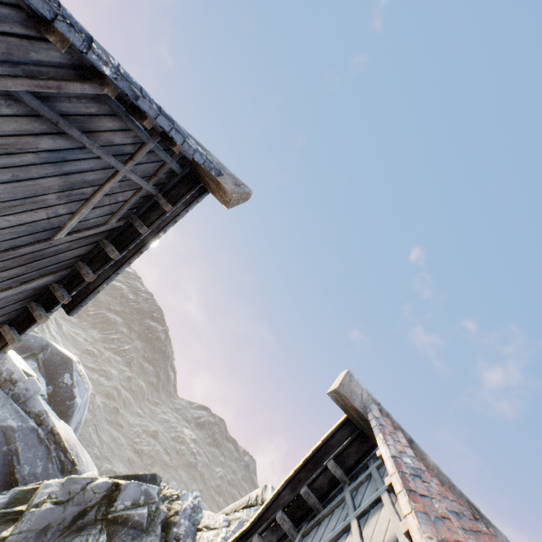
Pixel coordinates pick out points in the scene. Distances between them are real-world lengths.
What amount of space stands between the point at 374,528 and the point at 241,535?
178cm

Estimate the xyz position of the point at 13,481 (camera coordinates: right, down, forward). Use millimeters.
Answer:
(-8371, 6831, 8797)

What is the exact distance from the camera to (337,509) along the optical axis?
2.92 m

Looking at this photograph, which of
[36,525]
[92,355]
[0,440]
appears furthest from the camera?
[92,355]

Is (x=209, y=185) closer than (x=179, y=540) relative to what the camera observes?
Yes

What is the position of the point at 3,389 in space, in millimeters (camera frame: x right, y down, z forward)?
(-10329, 4600, 10477)

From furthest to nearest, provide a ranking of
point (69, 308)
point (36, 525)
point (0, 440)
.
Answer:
point (0, 440) > point (36, 525) > point (69, 308)

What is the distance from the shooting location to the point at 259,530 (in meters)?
3.19

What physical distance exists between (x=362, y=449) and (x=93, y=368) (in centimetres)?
6574

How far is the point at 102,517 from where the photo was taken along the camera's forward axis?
717cm

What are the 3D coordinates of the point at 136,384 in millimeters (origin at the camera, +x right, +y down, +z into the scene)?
(-35446, 29855, 71562)

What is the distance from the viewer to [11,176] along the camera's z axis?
2.27 metres

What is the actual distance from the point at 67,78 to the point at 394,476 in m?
3.84

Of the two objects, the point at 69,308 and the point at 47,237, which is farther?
the point at 69,308

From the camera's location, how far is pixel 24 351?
1875 centimetres

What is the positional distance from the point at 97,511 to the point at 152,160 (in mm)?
9255

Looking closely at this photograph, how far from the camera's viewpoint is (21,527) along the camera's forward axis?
6336mm

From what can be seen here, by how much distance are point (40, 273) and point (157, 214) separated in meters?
1.50

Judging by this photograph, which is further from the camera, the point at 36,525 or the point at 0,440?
the point at 0,440

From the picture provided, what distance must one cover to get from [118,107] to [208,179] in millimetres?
1227

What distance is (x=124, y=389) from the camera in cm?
6397

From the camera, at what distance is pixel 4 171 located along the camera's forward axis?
221 cm

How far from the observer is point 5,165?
2.19m
